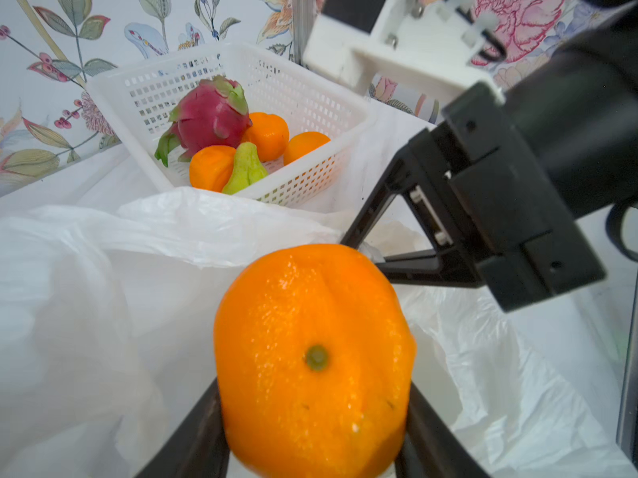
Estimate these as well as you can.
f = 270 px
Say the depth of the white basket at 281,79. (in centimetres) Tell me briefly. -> Looks like 43.1 cm.
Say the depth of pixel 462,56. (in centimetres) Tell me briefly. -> Looks like 11.2 cm.
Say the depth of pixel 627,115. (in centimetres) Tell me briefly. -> Looks like 8.3 cm.
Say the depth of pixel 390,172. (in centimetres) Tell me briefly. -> Looks like 12.5 cm.
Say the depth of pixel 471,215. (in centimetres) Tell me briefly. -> Looks like 9.5 cm.
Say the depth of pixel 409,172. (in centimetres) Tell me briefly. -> Looks like 12.1 cm.
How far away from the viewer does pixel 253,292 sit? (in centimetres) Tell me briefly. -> Approximately 7.9 cm.
